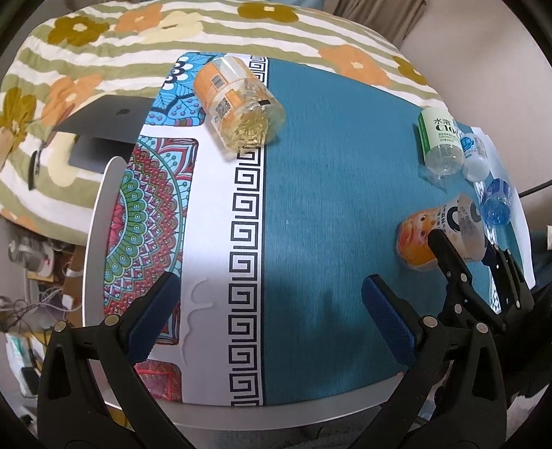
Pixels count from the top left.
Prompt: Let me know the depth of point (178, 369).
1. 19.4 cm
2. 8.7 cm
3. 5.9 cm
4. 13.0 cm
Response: 4.

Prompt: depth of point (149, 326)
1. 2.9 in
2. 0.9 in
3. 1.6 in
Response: 1.

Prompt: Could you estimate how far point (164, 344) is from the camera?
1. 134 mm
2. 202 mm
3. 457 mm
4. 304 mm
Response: 1.

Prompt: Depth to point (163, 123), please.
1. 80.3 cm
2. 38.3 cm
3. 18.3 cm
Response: 3.

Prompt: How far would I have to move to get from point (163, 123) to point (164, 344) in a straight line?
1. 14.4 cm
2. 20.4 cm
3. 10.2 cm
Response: 2.

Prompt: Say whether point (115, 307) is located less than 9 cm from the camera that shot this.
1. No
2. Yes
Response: 1.

